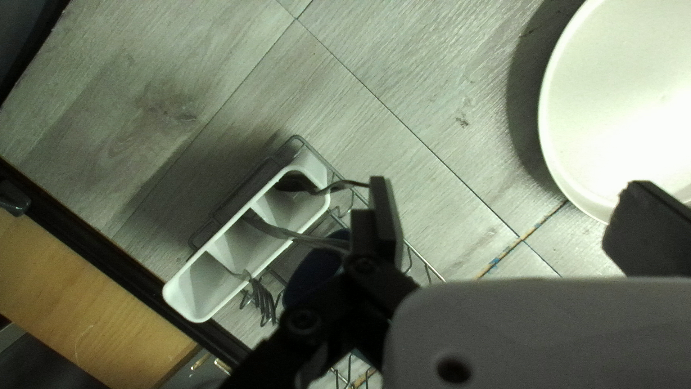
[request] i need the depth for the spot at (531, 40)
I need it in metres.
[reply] 0.36 metres
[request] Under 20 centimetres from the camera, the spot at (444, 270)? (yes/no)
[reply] No
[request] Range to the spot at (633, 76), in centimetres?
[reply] 36 centimetres
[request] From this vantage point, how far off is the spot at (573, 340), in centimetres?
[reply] 7 centimetres
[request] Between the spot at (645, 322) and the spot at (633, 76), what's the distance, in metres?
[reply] 0.39 metres
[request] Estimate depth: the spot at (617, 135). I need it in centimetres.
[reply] 38 centimetres
